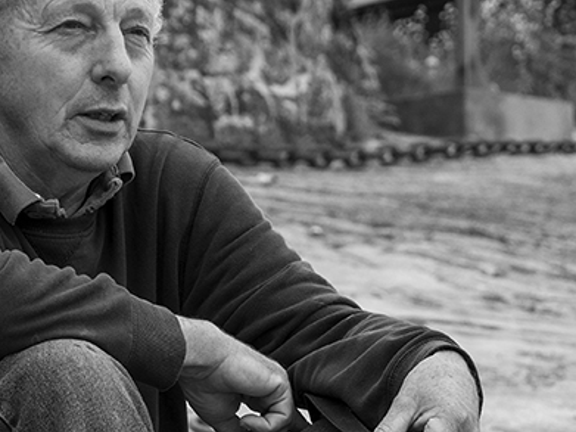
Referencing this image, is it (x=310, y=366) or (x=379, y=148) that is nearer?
(x=310, y=366)

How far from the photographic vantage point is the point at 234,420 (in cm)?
256

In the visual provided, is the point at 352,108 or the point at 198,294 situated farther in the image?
the point at 352,108

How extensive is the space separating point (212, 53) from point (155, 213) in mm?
7511

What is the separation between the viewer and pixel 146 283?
2769 mm

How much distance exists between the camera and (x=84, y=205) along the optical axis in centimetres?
267

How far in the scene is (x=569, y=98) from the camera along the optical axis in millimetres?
15628

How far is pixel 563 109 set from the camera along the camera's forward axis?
1336 cm

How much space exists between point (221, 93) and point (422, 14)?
9460mm

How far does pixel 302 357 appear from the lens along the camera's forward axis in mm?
2696

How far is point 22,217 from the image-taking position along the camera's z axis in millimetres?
2647

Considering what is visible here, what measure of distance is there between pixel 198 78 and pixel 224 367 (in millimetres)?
7708

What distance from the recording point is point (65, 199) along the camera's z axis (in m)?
2.71

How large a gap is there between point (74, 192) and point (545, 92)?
1301 cm

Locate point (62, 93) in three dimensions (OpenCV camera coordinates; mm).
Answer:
(-362, -196, 2673)

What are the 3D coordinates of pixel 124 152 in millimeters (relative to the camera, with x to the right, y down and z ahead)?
(-265, -103, 2690)

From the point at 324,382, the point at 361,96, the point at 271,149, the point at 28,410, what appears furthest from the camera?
the point at 361,96

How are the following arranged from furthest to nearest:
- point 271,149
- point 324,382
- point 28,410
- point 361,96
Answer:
point 361,96
point 271,149
point 324,382
point 28,410

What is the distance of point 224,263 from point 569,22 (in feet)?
52.6

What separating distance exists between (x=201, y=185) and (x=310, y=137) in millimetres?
8147

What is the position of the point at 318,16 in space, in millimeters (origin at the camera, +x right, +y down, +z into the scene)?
(217, -1388, 11529)

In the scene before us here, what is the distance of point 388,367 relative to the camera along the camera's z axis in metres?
2.59

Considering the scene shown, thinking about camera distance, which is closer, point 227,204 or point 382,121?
point 227,204
